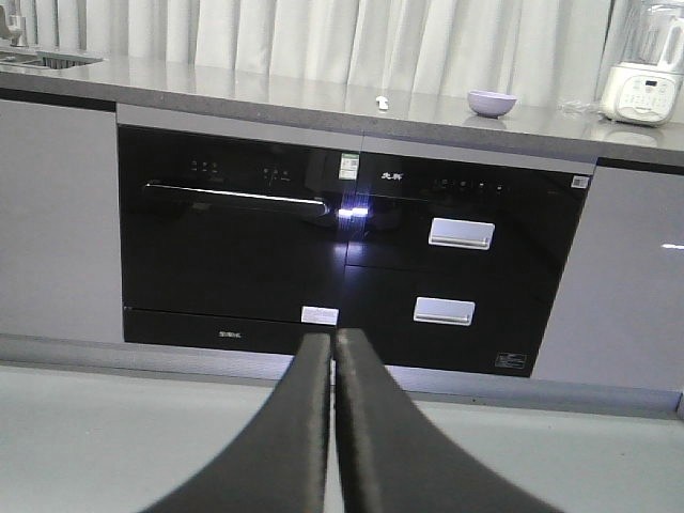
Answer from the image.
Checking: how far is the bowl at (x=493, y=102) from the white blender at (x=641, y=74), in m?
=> 0.55 m
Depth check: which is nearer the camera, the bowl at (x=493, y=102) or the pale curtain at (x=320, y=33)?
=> the bowl
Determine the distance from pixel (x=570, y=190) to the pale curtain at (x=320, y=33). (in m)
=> 0.95 m
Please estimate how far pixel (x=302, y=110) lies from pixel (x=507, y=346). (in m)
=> 0.88 m
